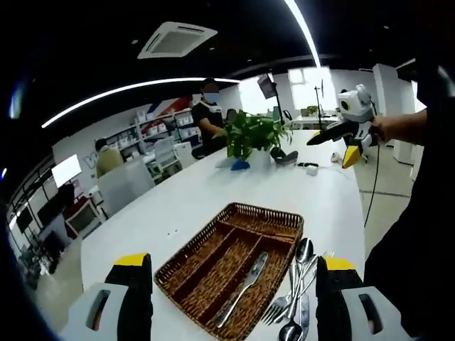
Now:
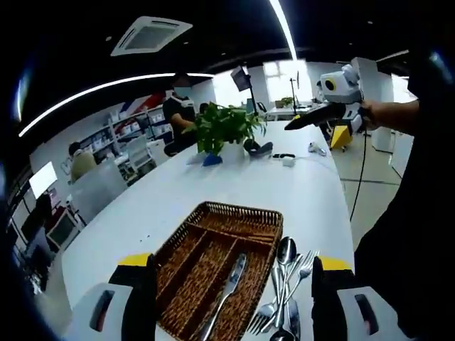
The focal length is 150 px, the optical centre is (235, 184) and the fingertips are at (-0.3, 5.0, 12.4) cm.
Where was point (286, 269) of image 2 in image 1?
[302, 267]
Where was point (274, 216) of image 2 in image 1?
[295, 219]
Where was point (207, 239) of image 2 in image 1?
[234, 235]
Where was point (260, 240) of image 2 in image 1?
[282, 239]
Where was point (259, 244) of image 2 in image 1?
[281, 241]
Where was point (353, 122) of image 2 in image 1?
[363, 142]
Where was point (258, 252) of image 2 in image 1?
[279, 250]
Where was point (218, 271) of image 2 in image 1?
[242, 264]
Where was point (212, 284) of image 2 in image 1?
[234, 275]
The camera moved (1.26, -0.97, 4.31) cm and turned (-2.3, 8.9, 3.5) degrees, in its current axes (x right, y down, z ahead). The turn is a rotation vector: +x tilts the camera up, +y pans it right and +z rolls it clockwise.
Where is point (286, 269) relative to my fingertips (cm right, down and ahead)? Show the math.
Match in image 1: (302, 267)
Lens distortion: too large to triangulate
Depth by eye ≈ 26.6 cm
Right of the camera ≈ 10.6 cm
Down from the camera ≈ 17.9 cm
Offset = (right, down, depth) - fingertips = (10.6, 17.9, 26.6) - (-0.3, 5.0, 12.4) = (10.9, 12.9, 14.2) cm
Is that point where the fingertips would close? no
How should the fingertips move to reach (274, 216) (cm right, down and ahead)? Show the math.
Match in image 1: (295, 219)
Lens distortion: small
Corrected for the turn = (295, 219) rotated by (2.3, -8.9, -3.5) degrees = (271, 208)
Shift in y = 208 - 216 = -8 px, too small to triangulate
Depth by eye ≈ 36.7 cm
Right of the camera ≈ 9.7 cm
Down from the camera ≈ 8.2 cm
Offset = (right, down, depth) - fingertips = (9.7, 8.2, 36.7) - (-0.3, 5.0, 12.4) = (10.0, 3.2, 24.3) cm
Is that point where the fingertips would close? no
